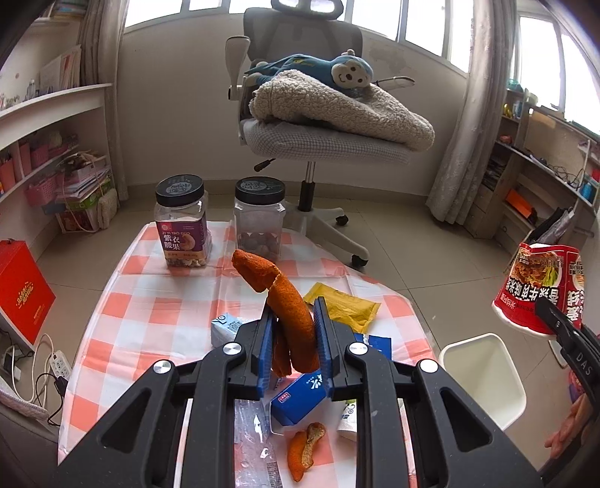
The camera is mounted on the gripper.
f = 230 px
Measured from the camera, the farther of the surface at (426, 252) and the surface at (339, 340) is the surface at (426, 252).
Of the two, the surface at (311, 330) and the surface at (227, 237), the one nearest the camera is the surface at (311, 330).
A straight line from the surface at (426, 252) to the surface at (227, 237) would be 990 millimeters long.
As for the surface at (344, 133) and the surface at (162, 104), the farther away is the surface at (162, 104).
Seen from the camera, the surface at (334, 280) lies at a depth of 453 millimeters.
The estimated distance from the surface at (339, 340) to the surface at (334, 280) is 375 millimeters.
